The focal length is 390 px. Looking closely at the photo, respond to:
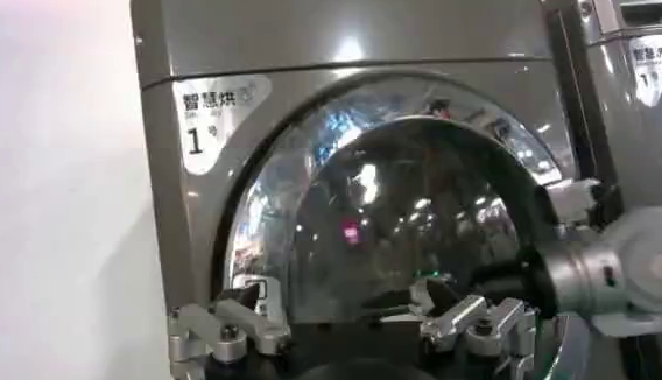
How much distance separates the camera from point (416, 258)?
589mm

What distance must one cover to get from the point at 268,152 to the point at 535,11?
0.536m

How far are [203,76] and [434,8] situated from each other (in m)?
0.378

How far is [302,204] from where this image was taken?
1.753 ft

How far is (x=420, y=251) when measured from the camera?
0.592m

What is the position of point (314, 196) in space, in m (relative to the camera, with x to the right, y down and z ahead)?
(-0.024, 0.009, 0.549)

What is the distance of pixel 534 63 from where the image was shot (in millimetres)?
654

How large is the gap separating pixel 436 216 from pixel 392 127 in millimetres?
157

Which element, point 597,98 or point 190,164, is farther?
point 597,98

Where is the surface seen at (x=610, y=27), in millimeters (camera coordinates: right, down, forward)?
(517, -301, 716)

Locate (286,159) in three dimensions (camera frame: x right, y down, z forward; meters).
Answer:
(-0.061, -0.042, 0.525)

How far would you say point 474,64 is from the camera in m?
0.626

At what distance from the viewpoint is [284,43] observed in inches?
21.99

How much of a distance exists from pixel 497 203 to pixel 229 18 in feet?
1.631

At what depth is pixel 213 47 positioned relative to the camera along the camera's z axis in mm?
537

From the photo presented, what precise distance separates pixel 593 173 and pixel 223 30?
27.71 inches

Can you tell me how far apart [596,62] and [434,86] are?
364mm

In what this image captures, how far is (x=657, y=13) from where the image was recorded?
2.401 feet

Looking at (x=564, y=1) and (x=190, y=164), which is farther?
(x=564, y=1)

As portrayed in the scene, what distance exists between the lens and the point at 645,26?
72.3 cm
